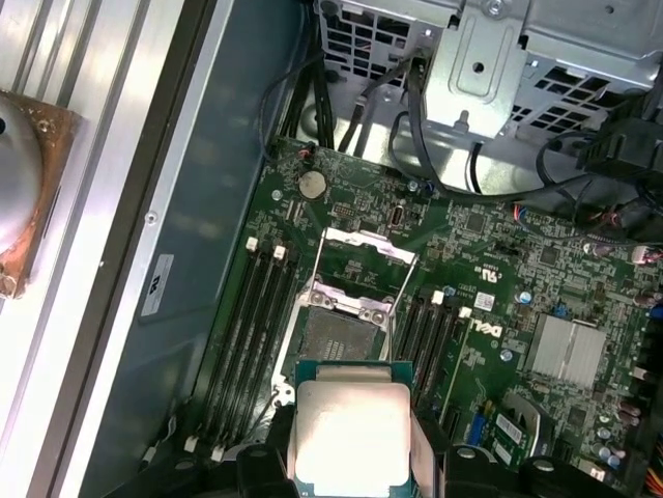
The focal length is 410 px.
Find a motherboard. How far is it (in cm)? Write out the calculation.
Location: (519, 327)
Edges: (225, 285), (629, 399)
Size in pixels = sqrt((629 - 225)**2 + (399 - 285)**2) = 420 px
Physical size ~ 30.6 cm
Distance from the camera = focal length * physical size / size in pixels = 410 * 30.6 / 420 = 29.9 cm
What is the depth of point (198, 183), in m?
0.200
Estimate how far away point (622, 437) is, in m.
0.292
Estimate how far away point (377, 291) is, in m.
0.304
